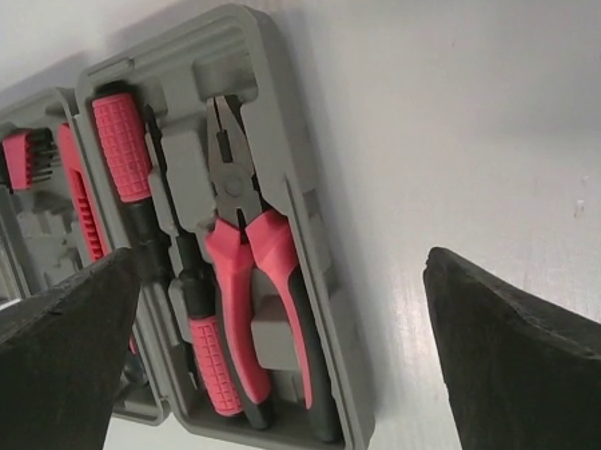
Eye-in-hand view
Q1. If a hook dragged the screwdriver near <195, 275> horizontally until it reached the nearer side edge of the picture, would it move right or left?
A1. Left.

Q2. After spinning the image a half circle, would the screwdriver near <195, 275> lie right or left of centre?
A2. Right.

